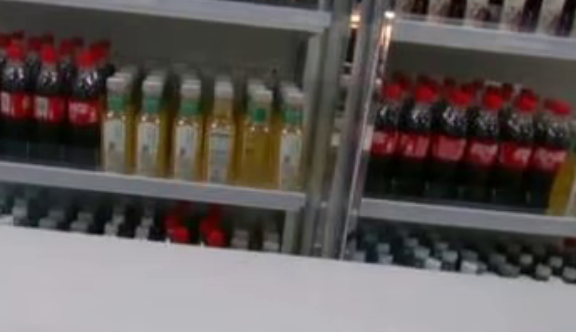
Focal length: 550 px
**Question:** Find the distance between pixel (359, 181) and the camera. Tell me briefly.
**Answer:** Somewhere near 107.4 centimetres.

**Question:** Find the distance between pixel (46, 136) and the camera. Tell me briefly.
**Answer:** Somewhere near 108.7 centimetres.

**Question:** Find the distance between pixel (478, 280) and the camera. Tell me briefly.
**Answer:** Somewhere near 64.0 centimetres.

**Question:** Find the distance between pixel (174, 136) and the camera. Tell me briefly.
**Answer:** Somewhere near 112.7 centimetres.

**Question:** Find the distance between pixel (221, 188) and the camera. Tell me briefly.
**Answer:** Somewhere near 113.1 centimetres.

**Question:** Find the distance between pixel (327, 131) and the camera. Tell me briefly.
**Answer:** Somewhere near 109.9 centimetres.

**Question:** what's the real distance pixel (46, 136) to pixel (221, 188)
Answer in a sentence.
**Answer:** The distance is about 37.9 centimetres.

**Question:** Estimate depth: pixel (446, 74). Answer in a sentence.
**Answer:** The depth is 151.5 centimetres.

